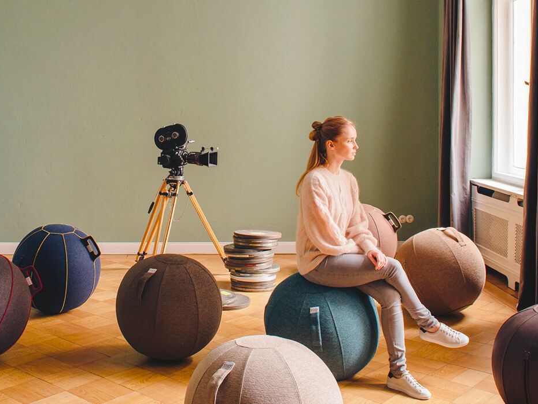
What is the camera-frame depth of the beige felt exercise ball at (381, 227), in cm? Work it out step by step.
Edges: (366, 204), (394, 256)
Physical span across the line of sight ≈ 35.5 cm
Apparent span = √((394 − 366)² + (256 − 204)²) = 59 px
Focal length ≈ 730 px
Depth = focal length × physical span ÷ apparent span = 730 × 35.5 ÷ 59 = 439.2 cm
